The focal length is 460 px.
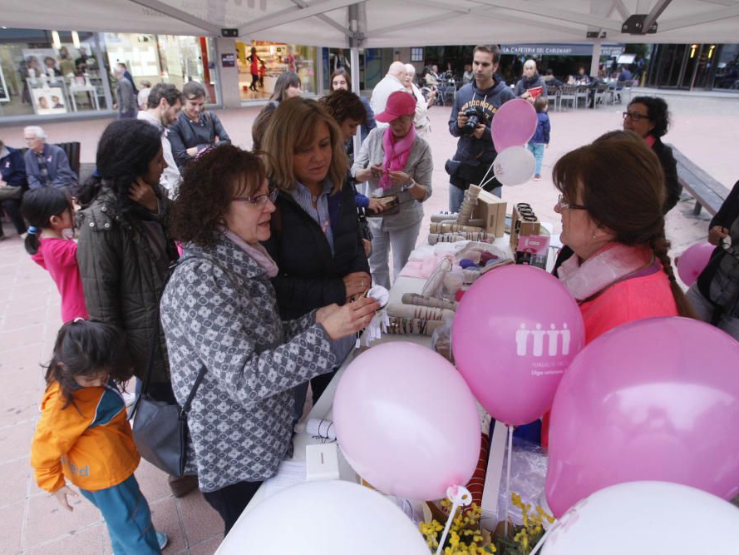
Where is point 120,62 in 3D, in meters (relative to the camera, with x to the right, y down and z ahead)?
(-7.02, -6.06, 13.01)

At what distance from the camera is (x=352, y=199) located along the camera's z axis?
6.82 ft

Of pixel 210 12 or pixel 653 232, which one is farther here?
pixel 210 12

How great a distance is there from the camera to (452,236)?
3.05 metres

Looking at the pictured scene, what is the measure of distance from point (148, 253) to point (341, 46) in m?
3.30

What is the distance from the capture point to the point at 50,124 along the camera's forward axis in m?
12.0

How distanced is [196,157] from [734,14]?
3.34 m

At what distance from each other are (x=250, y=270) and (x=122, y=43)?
49.1 feet

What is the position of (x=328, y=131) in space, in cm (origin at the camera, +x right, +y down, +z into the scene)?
(-17, -62, 193)

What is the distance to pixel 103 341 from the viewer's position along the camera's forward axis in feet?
5.21

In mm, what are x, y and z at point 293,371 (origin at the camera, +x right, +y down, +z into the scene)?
(-191, 235, 1147)

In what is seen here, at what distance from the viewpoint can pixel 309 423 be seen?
1.53 m

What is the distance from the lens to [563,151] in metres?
8.81

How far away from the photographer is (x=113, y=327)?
167 cm

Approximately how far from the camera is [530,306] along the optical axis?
3.47 feet

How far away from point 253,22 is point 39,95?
12.1m

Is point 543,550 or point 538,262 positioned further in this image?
point 538,262

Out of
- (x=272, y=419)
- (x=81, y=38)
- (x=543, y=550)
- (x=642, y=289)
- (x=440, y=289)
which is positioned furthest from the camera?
(x=81, y=38)

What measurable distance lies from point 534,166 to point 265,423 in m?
2.37

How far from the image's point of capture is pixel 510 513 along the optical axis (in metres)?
1.15

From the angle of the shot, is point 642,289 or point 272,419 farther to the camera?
point 272,419

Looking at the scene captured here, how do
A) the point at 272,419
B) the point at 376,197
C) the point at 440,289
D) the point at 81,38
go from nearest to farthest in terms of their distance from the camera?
the point at 272,419, the point at 440,289, the point at 376,197, the point at 81,38

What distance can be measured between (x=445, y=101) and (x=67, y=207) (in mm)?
15642
